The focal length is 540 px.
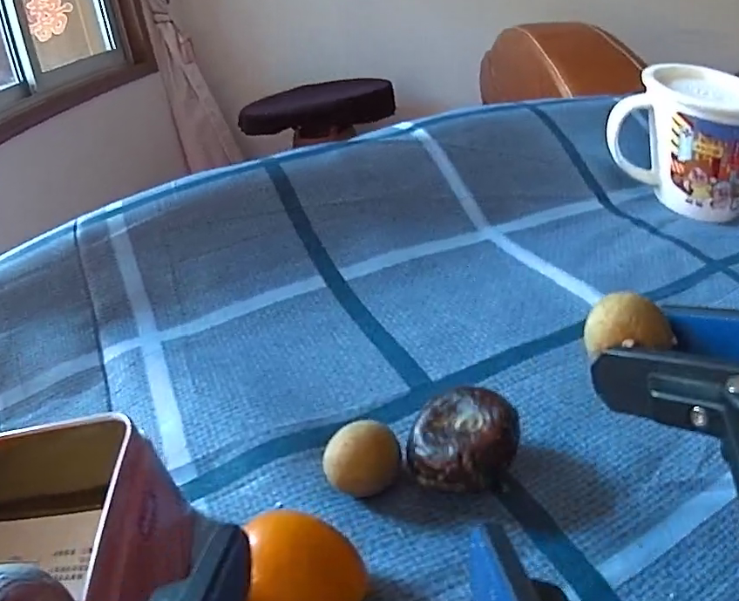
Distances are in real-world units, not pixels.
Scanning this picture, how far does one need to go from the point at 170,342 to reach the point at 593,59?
1.258 m

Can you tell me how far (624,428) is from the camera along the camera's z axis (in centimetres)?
18.2

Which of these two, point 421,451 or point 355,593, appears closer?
point 355,593

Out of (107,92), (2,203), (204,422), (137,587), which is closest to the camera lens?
(137,587)

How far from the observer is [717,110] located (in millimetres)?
273

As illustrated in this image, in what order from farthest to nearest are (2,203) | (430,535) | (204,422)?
(2,203), (204,422), (430,535)

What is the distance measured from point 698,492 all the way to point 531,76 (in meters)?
1.364

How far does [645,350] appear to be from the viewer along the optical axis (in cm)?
12.5

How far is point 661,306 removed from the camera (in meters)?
0.146

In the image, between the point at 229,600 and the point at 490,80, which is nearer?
the point at 229,600

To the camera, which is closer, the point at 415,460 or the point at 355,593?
the point at 355,593

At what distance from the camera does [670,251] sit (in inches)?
11.56

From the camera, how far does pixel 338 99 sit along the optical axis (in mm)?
1836

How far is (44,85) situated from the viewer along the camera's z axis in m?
1.424

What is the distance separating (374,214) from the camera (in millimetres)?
325

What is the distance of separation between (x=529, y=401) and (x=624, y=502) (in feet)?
0.191

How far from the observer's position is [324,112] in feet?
6.093

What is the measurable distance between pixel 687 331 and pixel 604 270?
147mm

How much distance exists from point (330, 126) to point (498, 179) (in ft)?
5.454

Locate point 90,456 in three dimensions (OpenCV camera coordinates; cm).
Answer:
(-10.1, 5.3, 16.8)

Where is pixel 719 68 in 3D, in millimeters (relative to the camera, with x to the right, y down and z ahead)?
(1634, -1195, 1971)

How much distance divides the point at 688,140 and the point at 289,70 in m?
2.251

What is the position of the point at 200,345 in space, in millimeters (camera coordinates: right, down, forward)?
(-85, 21, 259)
